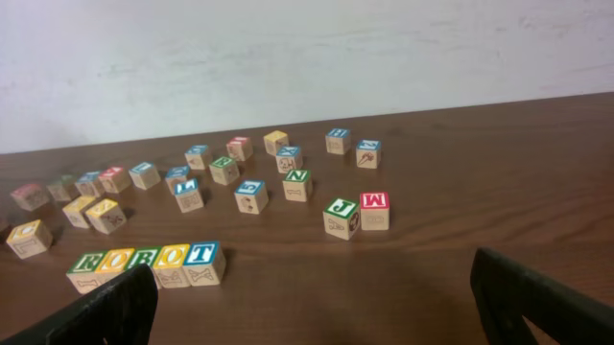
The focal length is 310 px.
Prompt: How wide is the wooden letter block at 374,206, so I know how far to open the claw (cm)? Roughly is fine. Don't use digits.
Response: Three centimetres

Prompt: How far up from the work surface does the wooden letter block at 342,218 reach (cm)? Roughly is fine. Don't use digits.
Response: Three centimetres

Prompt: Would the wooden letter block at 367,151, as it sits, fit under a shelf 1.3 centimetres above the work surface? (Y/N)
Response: N

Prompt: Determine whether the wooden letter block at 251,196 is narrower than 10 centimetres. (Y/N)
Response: Y

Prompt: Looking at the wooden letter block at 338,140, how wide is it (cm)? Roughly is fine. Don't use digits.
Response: Four centimetres

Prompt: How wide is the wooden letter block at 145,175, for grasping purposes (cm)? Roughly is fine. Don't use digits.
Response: Four centimetres

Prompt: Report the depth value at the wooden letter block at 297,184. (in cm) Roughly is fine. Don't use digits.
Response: Thirty-nine centimetres

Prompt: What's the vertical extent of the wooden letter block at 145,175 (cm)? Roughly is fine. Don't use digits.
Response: Three centimetres

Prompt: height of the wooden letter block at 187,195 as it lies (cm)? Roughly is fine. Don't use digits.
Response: Three centimetres

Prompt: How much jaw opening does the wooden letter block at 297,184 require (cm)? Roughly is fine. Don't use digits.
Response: Four centimetres

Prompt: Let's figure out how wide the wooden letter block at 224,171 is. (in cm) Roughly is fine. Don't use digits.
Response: Four centimetres

